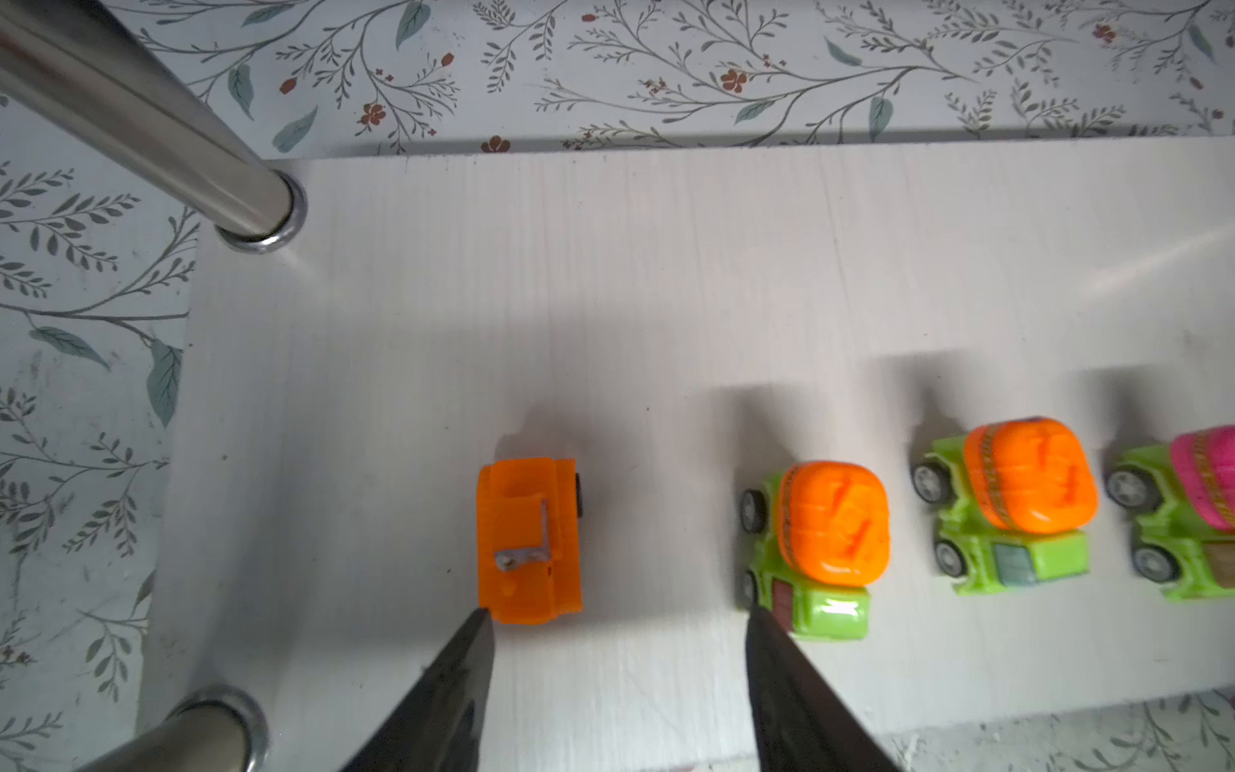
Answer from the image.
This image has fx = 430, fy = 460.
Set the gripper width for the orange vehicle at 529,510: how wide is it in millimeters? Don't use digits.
Twenty-eight millimetres

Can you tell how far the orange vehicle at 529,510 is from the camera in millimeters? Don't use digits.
One hundred ten millimetres

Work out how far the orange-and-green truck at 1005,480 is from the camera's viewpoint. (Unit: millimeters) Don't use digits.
One hundred twenty millimetres

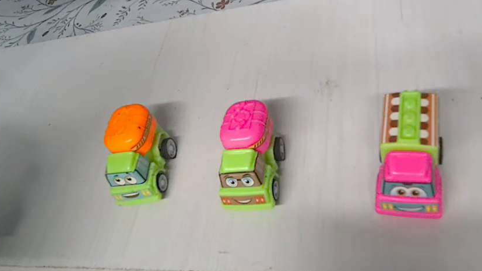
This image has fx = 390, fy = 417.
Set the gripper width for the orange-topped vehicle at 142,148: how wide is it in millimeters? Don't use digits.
Thirty-nine millimetres

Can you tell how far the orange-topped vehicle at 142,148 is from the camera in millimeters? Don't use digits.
Two hundred twenty-four millimetres

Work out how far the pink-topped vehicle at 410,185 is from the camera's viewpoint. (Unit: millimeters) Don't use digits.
One hundred seventy millimetres

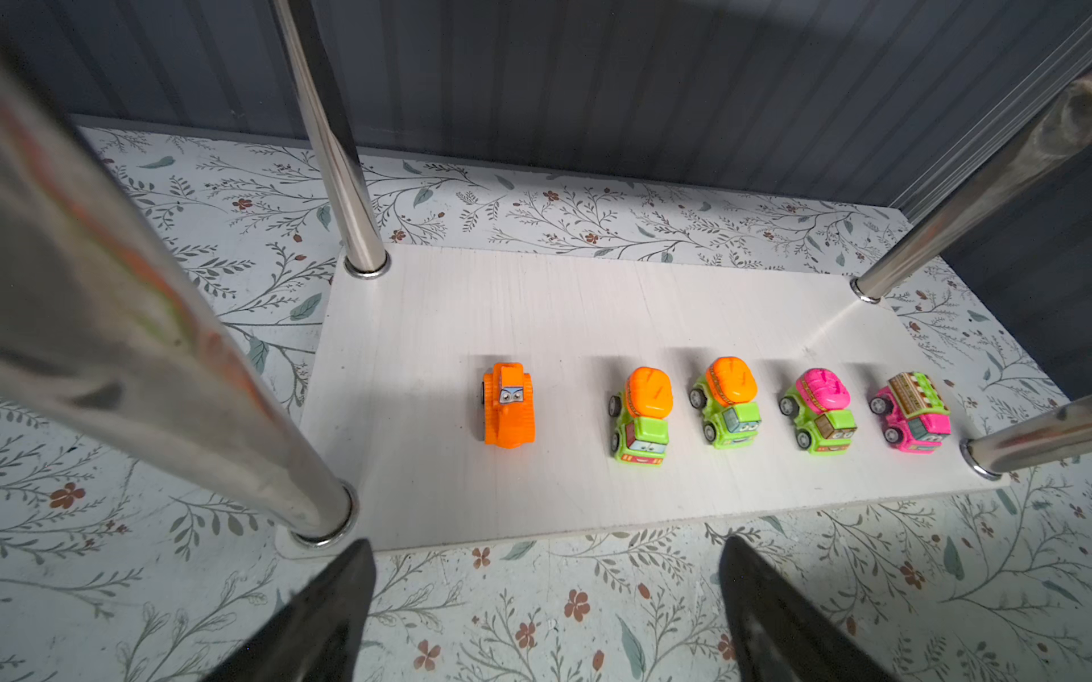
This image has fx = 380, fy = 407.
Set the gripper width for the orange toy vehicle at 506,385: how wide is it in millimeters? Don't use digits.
Twenty-eight millimetres

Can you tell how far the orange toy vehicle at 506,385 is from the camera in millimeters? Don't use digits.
Two hundred thirteen millimetres

